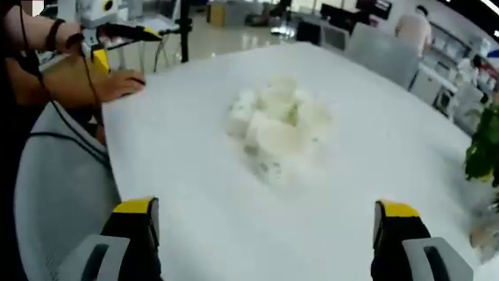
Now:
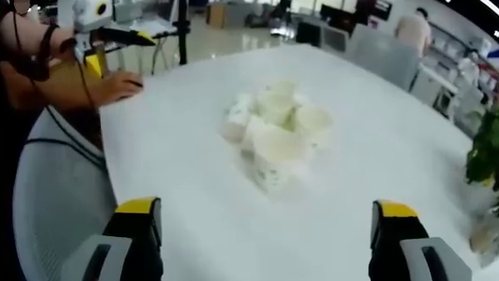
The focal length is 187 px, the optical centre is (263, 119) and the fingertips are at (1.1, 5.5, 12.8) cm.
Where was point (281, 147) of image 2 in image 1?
[284, 141]
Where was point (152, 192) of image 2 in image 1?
[151, 190]
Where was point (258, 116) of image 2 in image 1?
[261, 111]
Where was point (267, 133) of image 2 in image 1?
[269, 127]
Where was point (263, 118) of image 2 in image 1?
[266, 113]
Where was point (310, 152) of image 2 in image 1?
[312, 147]
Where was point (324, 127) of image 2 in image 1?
[325, 123]
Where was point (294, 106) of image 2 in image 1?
[295, 103]
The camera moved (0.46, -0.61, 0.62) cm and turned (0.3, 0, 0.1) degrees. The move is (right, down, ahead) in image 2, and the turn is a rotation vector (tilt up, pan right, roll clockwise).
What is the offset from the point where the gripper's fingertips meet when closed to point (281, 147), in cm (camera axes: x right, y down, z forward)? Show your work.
Match in image 1: (284, 141)
Lens distortion: small
With the camera's turn undone = (284, 141) rotated by (-0.3, 0, -0.1) degrees = (284, 142)
Disparity in y = 142 - 147 = -5 px, too small to triangulate
Depth by eye ≈ 26.3 cm
Right of the camera = (x - centre x) * depth / focal length = (281 - 263) * 26.3 / 187 = 2.5 cm
Down from the camera = (y - centre y) * depth / focal length = (147 - 119) * 26.3 / 187 = 3.9 cm
Offset = (right, down, depth) - fingertips = (2.5, 3.9, 26.3) - (1.1, 5.5, 12.8) = (1.4, -1.6, 13.5) cm
Would the fingertips close on that exact spot? no
